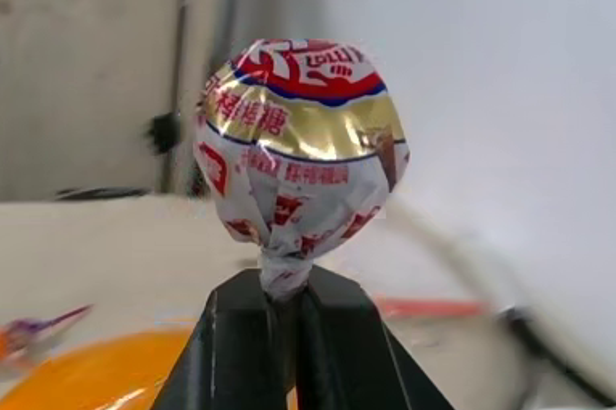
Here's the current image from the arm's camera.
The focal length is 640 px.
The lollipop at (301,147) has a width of 3 cm.
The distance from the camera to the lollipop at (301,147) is 8 cm.
